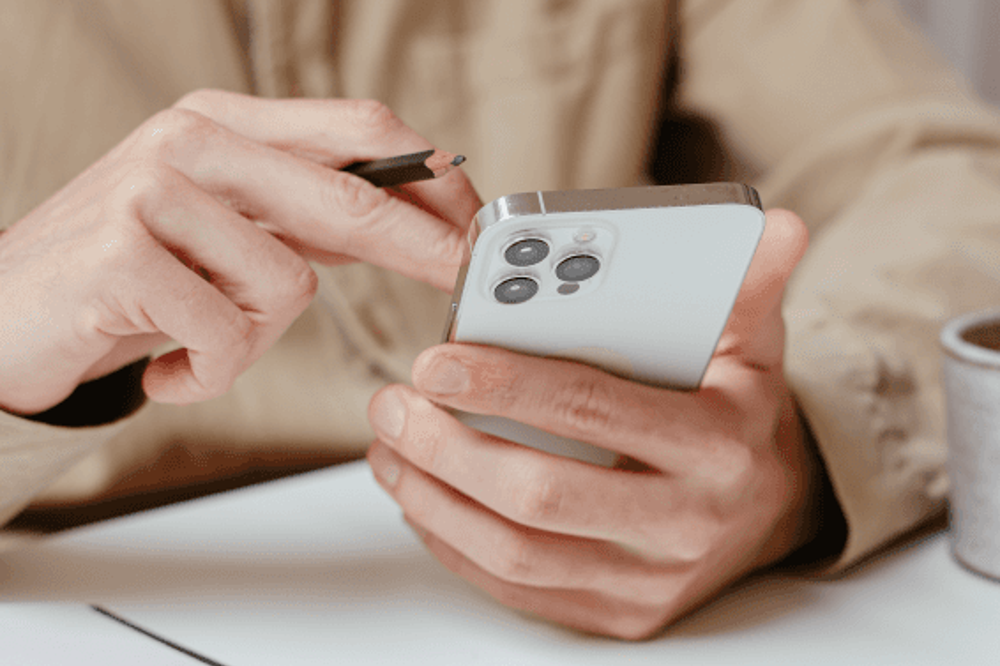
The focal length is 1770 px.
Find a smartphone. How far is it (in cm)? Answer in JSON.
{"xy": [606, 285], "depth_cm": 40.7}
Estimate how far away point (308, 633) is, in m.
0.45
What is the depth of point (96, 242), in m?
0.42
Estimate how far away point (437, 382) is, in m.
0.41
